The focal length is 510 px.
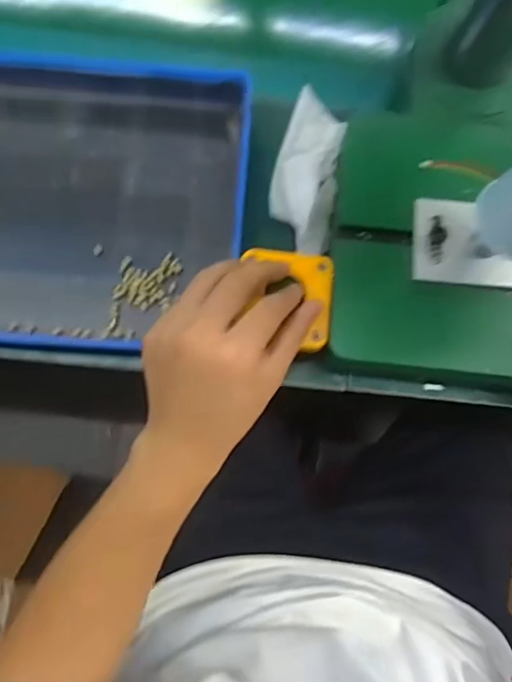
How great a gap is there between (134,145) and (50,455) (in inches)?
40.01

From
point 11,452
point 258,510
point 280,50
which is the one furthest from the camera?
point 11,452

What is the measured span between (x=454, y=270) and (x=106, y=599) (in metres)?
0.336

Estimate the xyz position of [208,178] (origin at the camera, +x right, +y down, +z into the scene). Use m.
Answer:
(-0.040, -0.140, 0.433)

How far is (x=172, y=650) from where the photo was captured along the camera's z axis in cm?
43.6

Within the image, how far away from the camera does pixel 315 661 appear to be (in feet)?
1.288

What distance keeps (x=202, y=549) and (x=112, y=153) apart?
0.417m

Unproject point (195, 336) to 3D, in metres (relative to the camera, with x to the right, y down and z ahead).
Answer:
(-0.035, -0.003, 0.298)

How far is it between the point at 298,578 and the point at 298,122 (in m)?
0.413

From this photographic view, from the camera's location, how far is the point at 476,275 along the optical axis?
354 millimetres

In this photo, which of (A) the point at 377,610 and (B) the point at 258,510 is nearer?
(A) the point at 377,610

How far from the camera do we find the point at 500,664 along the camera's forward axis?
49.7 centimetres

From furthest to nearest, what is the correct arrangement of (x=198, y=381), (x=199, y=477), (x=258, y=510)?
(x=258, y=510) > (x=199, y=477) > (x=198, y=381)

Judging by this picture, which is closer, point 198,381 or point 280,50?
point 198,381

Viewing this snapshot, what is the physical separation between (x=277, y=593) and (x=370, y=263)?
30.1 centimetres

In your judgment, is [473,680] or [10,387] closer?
[473,680]

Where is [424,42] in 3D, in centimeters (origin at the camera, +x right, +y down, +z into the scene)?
(13.3, -23.5, 38.7)

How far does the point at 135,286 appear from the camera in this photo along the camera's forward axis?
416 millimetres

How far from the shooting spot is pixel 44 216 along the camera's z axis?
0.432 metres

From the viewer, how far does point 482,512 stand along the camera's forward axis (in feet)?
2.018

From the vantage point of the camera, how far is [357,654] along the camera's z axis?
0.400m

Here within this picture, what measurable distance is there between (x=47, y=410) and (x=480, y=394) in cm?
111.3

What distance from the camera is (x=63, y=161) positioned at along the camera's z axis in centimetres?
43.7
